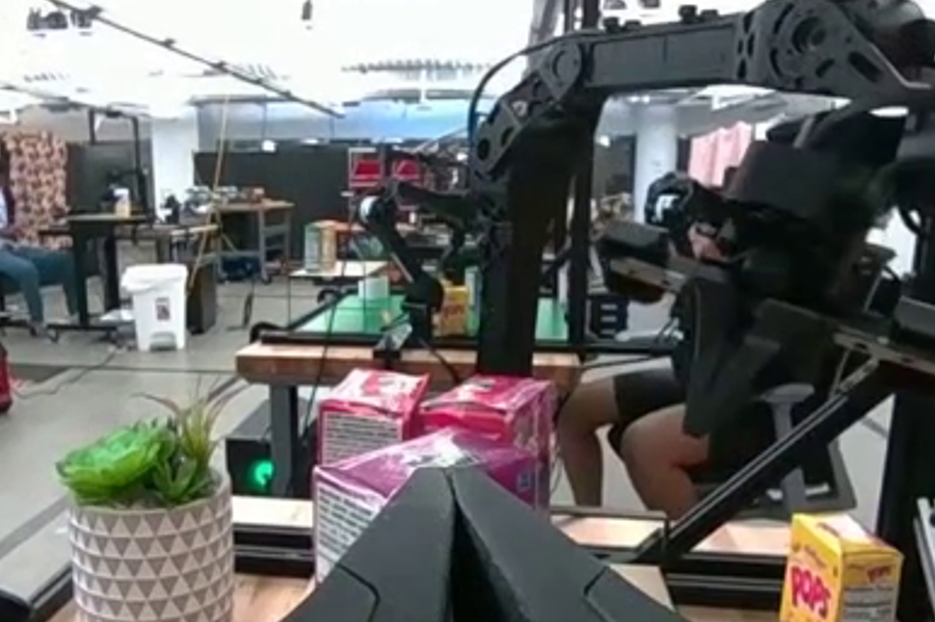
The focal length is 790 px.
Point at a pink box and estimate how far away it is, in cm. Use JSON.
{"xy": [369, 422], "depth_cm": 36.0}
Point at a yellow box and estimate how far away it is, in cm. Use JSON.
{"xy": [844, 565], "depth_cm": 53.6}
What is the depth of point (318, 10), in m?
5.212
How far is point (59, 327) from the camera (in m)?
6.351
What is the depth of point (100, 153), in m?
5.645
